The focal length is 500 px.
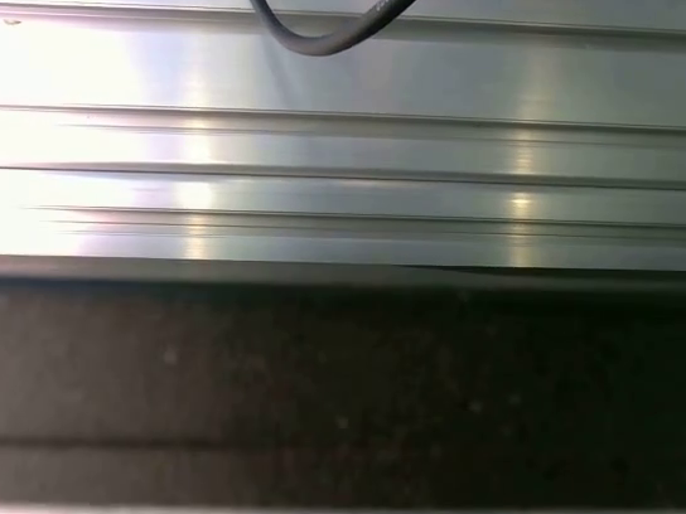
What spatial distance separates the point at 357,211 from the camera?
0.775 feet

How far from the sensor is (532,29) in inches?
8.17

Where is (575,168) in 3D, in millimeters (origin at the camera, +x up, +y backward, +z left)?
(41, -231, -108)

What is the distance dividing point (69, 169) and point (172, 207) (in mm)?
48

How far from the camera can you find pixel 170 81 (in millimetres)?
211

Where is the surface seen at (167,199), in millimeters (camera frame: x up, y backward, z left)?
(27, -234, 82)

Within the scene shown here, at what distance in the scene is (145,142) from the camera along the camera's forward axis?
221 millimetres

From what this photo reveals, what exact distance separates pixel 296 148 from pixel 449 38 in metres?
0.080

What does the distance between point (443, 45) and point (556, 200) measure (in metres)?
0.092

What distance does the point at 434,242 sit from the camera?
0.800ft

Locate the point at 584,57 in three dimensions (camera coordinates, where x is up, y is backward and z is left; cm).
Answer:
(8.6, -21.3, -10.4)

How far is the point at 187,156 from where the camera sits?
0.737ft

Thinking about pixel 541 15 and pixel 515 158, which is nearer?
pixel 541 15

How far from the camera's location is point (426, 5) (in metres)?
0.203

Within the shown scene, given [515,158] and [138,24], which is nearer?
[138,24]

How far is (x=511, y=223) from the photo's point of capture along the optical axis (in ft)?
0.795

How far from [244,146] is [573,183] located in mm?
154

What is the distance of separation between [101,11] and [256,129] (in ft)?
0.248

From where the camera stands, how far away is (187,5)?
199 mm

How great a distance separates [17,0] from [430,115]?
0.171 m
